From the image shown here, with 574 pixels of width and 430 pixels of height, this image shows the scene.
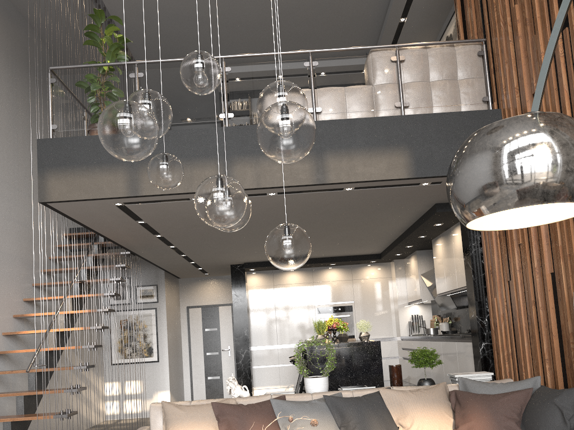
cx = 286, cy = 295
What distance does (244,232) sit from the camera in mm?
6278

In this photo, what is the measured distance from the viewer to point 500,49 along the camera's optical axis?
4.51 m

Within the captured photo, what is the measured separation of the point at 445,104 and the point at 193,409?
11.8 feet

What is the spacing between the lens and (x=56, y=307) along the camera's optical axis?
23.7 feet

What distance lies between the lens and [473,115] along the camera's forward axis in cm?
455

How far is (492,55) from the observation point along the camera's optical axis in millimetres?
4710

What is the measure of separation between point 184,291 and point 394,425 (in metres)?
7.36

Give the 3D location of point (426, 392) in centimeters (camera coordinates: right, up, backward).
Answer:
(105, -74, -370)

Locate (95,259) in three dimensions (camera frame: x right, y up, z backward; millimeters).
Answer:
(-2816, 520, -7219)

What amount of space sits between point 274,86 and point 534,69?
286 centimetres

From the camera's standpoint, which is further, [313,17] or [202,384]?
[202,384]

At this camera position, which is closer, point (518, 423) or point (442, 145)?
point (518, 423)

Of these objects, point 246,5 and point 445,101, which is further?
point 246,5

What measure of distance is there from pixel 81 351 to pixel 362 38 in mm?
6800

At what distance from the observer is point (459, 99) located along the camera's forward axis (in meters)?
4.64

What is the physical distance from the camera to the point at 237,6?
6920mm

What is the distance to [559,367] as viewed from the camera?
388 centimetres

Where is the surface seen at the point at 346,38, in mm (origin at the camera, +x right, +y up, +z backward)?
(945, 4095, -7843)

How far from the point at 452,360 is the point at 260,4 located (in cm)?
553

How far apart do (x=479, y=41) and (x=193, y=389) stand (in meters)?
7.86

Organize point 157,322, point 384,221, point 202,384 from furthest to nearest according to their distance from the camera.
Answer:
point 202,384 > point 157,322 > point 384,221

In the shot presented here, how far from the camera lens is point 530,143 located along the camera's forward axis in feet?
3.12

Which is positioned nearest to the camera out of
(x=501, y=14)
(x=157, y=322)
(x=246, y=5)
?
(x=501, y=14)
